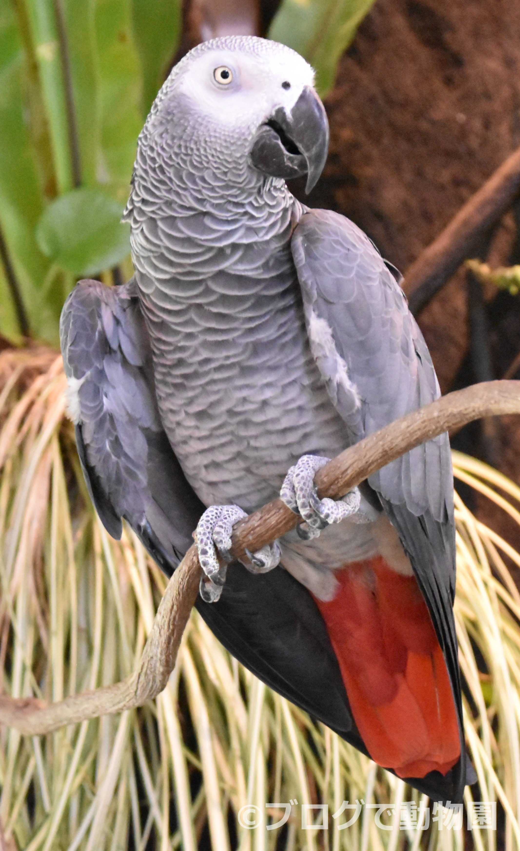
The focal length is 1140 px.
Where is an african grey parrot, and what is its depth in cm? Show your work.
Position in the image: (270, 409)
Opposite edges: (173, 72), (419, 787)
Apparent size = √((419 − 173)² + (787 − 72)²) = 756 px
Physical size ≈ 27.0 cm
Distance = focal length × physical size / apparent size = 1140 × 27.0 / 756 = 40.7 cm
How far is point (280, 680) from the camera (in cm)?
45.4
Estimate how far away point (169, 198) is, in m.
0.383
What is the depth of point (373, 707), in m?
0.457
